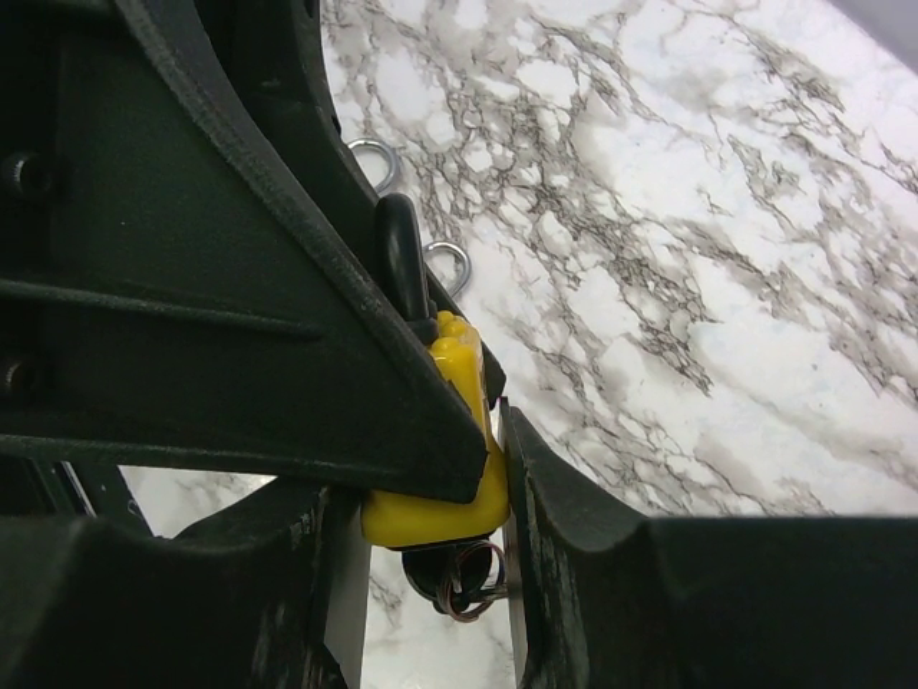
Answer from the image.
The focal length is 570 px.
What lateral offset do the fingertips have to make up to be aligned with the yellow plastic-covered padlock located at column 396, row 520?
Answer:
0.006 m left
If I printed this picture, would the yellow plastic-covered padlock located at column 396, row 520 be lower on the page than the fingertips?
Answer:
yes
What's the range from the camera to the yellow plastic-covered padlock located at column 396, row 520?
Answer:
0.101 m
